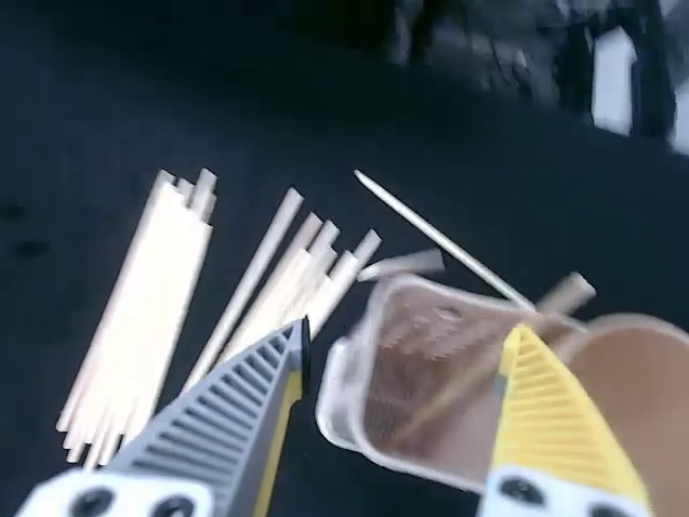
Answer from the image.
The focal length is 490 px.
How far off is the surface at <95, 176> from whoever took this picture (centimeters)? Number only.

37

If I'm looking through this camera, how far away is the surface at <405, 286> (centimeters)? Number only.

22

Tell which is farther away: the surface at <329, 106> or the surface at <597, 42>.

surface at <597, 42>

